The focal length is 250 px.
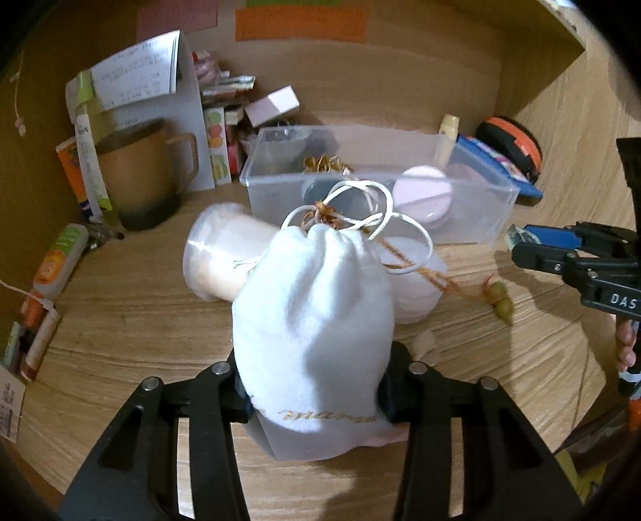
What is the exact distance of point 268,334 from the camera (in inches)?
2.85

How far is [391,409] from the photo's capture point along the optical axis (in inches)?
2.53

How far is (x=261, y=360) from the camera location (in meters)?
0.070

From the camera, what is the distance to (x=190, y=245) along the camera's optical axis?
0.425 ft

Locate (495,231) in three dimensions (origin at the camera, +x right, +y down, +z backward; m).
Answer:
(0.194, -0.031, -0.222)

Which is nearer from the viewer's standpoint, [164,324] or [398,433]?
[398,433]

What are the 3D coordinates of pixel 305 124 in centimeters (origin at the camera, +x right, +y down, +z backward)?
(-2.6, -23.1, -37.5)

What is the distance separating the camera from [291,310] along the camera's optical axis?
74mm

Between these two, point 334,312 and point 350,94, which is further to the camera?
point 350,94

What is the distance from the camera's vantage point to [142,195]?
0.209 meters

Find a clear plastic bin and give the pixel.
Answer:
[472, 225]

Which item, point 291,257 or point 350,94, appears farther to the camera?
point 350,94

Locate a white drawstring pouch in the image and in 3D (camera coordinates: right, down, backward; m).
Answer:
(313, 321), at (-0.002, 0.019, -0.074)

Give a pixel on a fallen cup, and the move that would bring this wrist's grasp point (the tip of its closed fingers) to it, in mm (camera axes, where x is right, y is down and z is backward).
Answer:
(224, 257), offset (-52, -36, 2)

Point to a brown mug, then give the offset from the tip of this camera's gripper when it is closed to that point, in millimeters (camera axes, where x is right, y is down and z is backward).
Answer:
(144,172), offset (-182, -125, -66)

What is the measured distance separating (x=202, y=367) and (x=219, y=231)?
8.6 centimetres

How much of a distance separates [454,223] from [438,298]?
9.9 centimetres

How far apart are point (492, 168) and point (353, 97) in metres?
0.263

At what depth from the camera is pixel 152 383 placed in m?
0.063

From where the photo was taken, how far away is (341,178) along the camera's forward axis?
0.542 ft
